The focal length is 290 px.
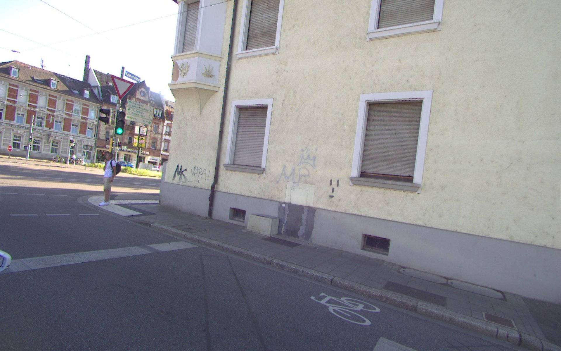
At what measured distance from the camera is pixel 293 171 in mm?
7666

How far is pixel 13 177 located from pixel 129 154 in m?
49.4

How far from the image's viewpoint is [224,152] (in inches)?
353

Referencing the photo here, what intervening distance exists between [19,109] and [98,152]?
43.0 feet

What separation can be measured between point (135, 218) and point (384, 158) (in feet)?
22.4

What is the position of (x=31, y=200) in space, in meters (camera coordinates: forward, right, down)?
(8.77, -7.62, 0.49)

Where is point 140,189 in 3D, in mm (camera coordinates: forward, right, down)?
(17526, -8565, 343)

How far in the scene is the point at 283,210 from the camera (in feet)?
25.2

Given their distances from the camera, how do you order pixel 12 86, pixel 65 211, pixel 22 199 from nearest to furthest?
pixel 65 211 < pixel 22 199 < pixel 12 86

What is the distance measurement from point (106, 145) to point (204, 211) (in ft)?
188

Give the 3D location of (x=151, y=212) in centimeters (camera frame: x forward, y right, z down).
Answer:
(908, -409, 88)

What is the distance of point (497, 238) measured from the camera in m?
5.37

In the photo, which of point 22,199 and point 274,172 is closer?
point 274,172

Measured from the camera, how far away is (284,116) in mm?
7885

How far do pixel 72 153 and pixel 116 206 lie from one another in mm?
53118

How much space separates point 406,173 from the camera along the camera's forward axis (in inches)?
250

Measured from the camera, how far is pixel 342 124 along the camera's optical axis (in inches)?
277

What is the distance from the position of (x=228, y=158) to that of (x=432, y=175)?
220 inches

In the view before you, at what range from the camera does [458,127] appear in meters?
5.77

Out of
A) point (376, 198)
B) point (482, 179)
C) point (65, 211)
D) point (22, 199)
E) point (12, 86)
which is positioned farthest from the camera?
point (12, 86)

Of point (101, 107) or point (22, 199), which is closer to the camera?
point (22, 199)

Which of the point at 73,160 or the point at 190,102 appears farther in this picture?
the point at 73,160

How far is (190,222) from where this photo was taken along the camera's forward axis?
319 inches
